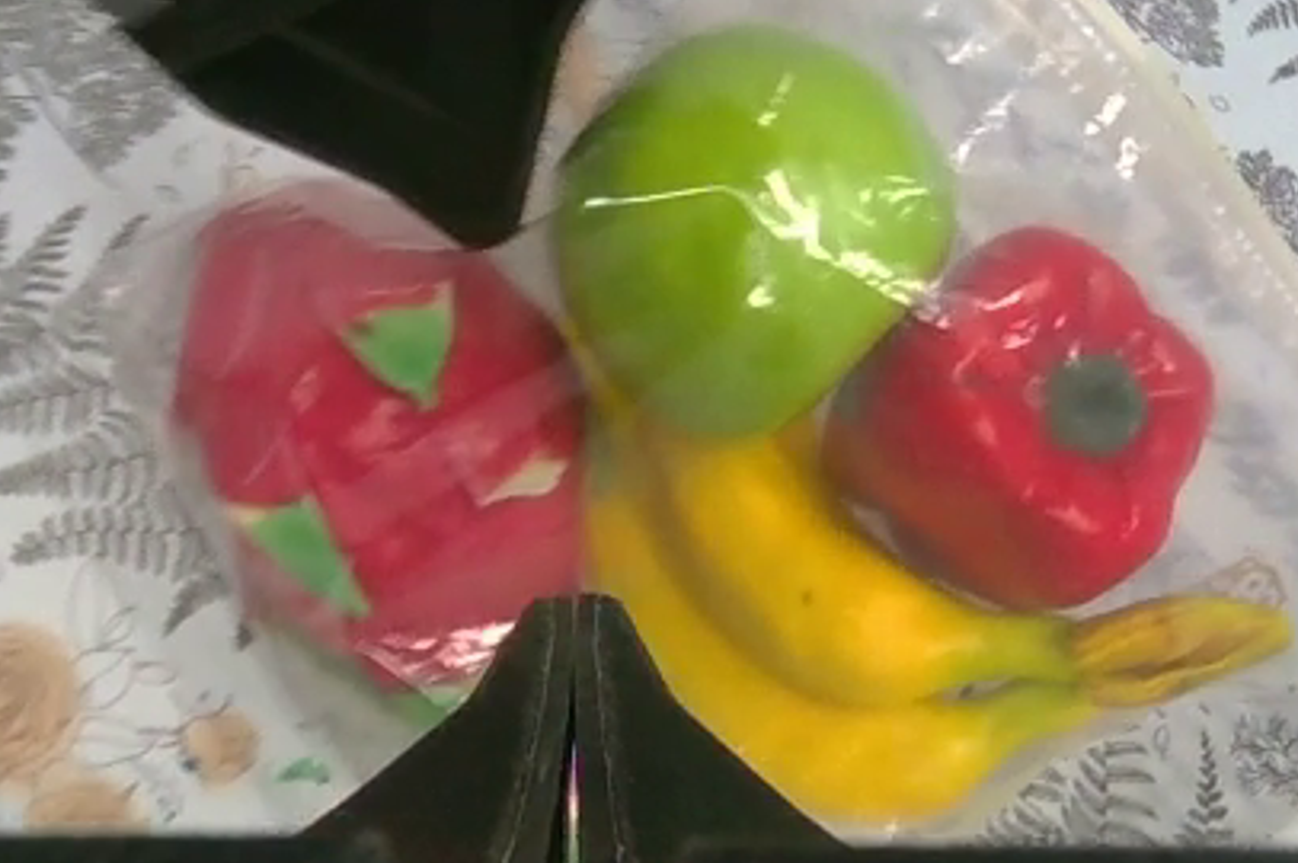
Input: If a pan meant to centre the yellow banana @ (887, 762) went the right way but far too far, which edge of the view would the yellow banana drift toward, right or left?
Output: left
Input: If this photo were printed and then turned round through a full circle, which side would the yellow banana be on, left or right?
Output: right
